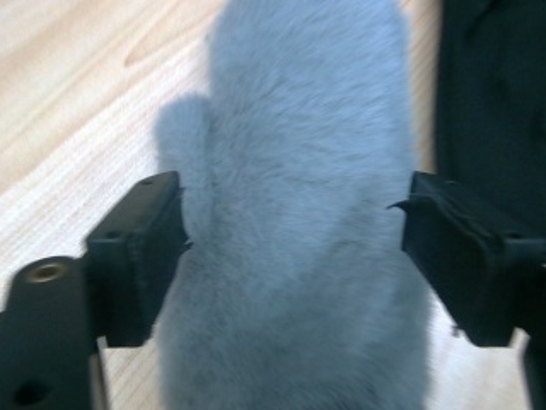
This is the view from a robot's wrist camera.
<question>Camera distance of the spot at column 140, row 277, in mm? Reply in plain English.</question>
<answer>74 mm, roughly.</answer>
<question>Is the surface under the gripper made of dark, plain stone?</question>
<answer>No, it's light with a wood grain.</answer>
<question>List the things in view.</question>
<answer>Fuzzy grey mitten-like item, black fabric-like item, black gripper fingers, wood-grain surface.</answer>
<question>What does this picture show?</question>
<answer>A fuzzy grey mitten-shaped item lies on a light wood-grain surface between two black gripper fingers, with a black item off to the right.</answer>
